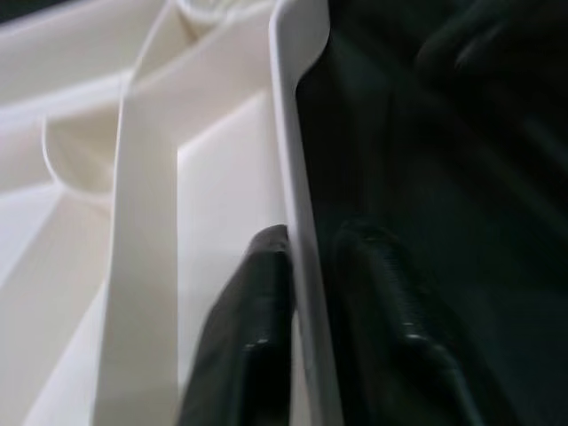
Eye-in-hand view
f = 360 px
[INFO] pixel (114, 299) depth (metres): 0.111
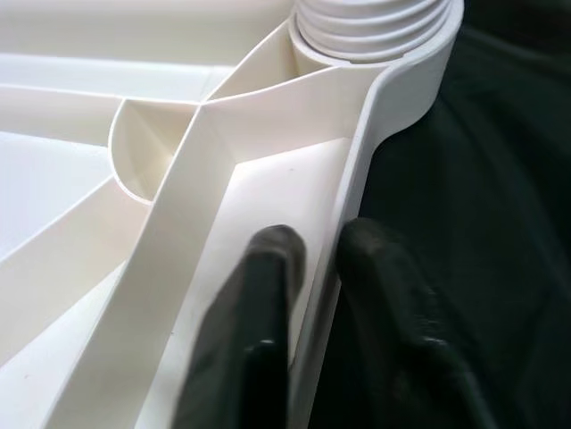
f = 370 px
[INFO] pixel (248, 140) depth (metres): 0.153
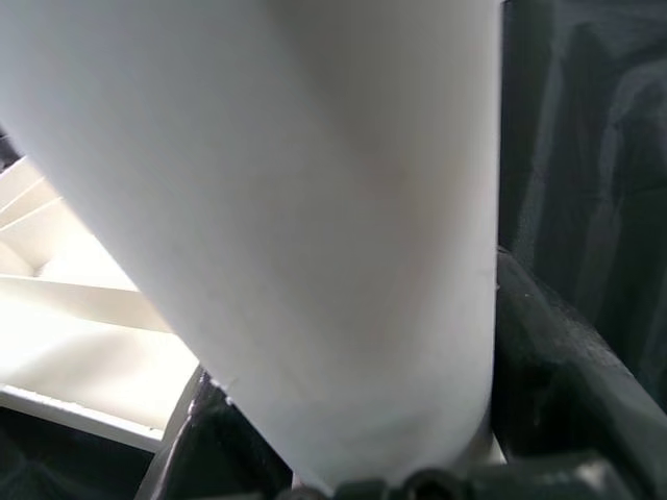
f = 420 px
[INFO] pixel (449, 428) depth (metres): 0.060
